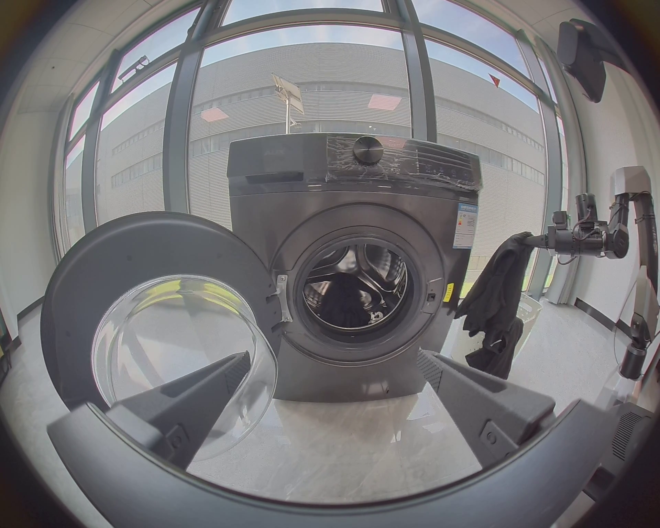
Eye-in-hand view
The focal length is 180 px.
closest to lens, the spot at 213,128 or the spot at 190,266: The spot at 190,266.
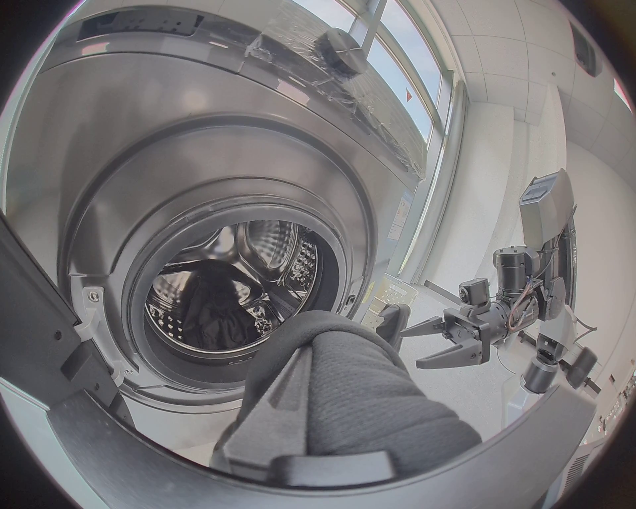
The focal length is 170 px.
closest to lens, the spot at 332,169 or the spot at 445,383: The spot at 332,169.
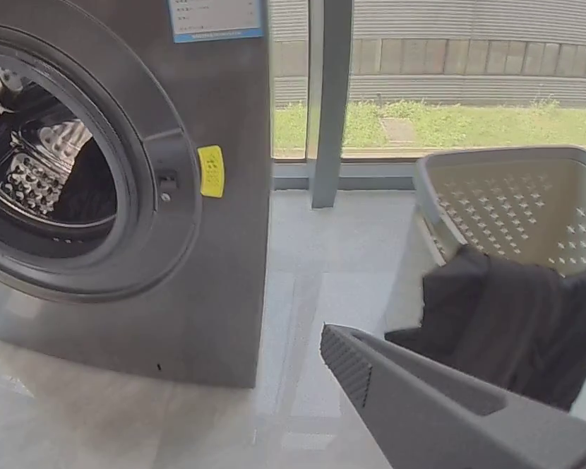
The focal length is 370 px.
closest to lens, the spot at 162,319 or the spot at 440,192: The spot at 162,319.
